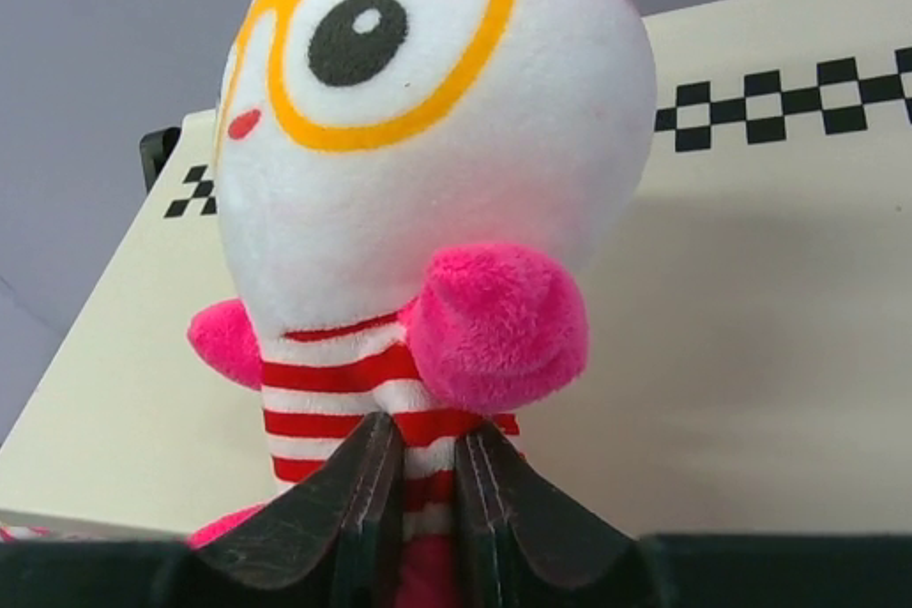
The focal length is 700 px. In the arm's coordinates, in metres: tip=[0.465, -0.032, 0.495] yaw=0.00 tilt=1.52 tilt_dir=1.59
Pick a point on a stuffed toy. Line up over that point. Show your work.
Stuffed toy: pixel (437, 103)
Going straight down, the gripper lands at: (417, 413)
Error right in the image ≈ 0.027 m
Error up in the image ≈ 0.023 m
Image right, in the arm's axes = (cos(yaw), sin(yaw)) = (cos(0.00), sin(0.00)) = (1.000, 0.000)
Image up, in the arm's axes = (-sin(yaw), cos(yaw)) = (0.000, 1.000)
Move = error right × image right + error up × image up = 0.027 × (1.000, 0.000) + 0.023 × (0.000, 1.000) = (0.027, 0.023) m
Goal = tip + move = (0.465, -0.032) + (0.027, 0.023) = (0.492, -0.009) m
Distance to move = √(0.027² + 0.023²) = 0.035 m
Lined up already (within 0.02 m)? 0.035 ≥ 0.02, so no
